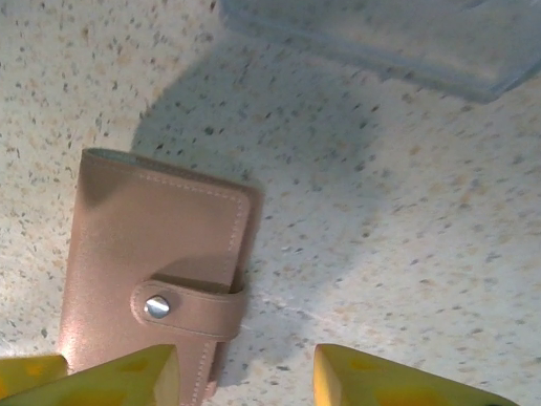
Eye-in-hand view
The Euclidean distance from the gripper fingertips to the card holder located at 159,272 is 8.1 centimetres.
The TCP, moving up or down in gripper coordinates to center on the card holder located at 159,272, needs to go 2.3 centimetres down.
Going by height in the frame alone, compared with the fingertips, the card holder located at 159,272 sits higher.
